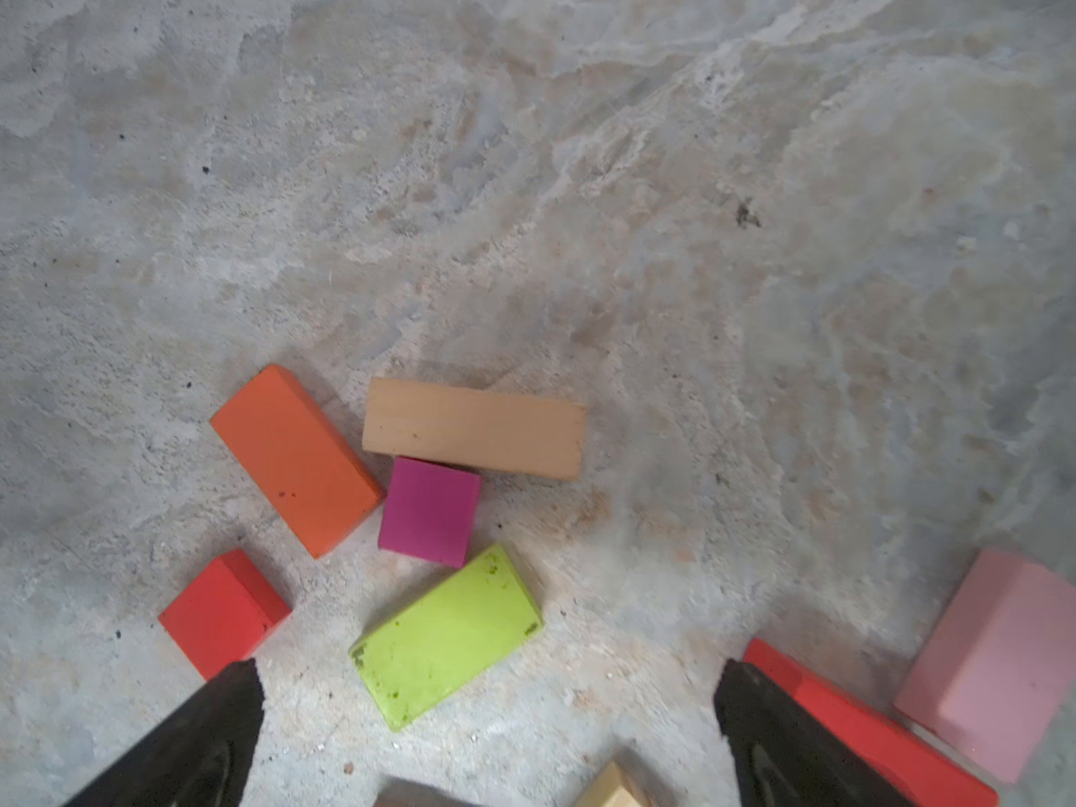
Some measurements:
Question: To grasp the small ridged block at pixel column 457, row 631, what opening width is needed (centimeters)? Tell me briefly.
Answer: Maybe 3.0 centimeters.

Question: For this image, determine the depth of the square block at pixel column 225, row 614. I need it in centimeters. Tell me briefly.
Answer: Estimated at 16.0 centimeters.

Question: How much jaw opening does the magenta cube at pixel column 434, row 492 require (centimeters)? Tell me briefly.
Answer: I'd say 3.0 centimeters.

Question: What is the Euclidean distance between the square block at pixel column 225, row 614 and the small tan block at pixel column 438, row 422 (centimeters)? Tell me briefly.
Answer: About 9.4 centimeters apart.

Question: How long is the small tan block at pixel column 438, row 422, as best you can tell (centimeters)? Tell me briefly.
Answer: Roughly 7.5 centimeters.

